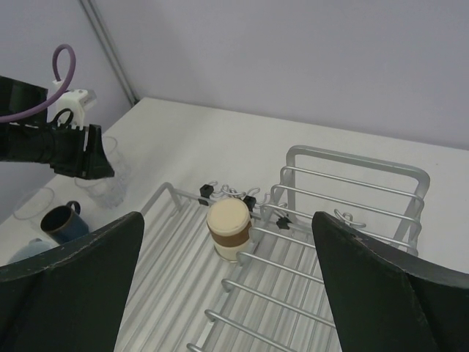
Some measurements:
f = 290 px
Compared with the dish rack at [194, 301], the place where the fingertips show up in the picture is higher.
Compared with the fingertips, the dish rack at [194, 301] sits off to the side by 6.3 centimeters to the left.
